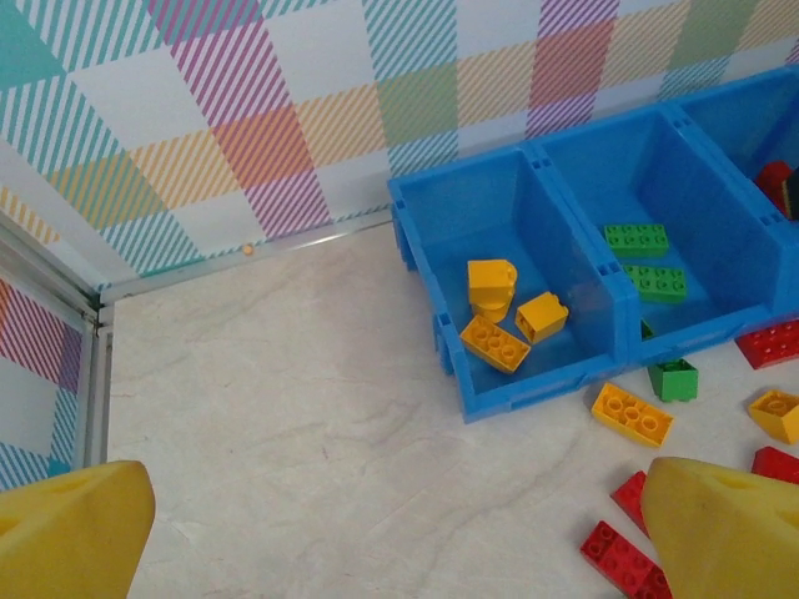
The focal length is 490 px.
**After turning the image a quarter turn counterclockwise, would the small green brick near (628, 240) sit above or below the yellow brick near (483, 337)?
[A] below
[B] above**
[B]

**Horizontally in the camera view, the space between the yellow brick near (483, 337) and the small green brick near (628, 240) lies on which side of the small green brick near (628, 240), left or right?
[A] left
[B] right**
[A]

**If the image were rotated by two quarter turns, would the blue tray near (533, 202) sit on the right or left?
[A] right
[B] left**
[B]

